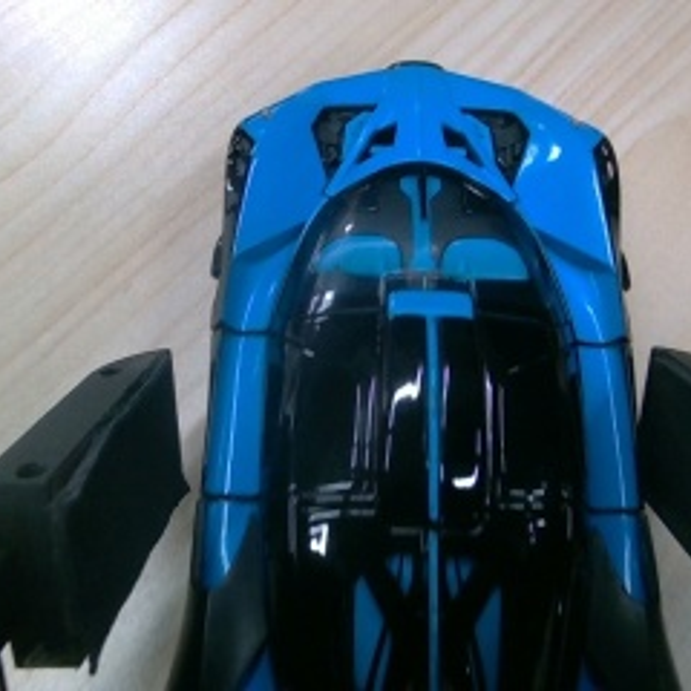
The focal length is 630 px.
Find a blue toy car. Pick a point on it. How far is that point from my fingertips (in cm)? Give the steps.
Where the fingertips would meet: pixel (399, 387), depth ~ 11.4 cm
Blue toy car: pixel (424, 548), depth ~ 7.0 cm
Ahead = object depth - fingertip depth = 7.0 - 11.4 = -4.4 cm
Right of the fingertips ~ -0.1 cm
Down from the fingertips ~ 1.5 cm
Total distance = sqrt(ahead**2 + right**2 + down**2) = sqrt((-4.4)**2 + (-0.1)**2 + 1.5**2) = 4.6 cm
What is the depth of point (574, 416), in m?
0.077
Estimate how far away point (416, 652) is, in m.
0.068
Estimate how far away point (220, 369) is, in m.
0.080
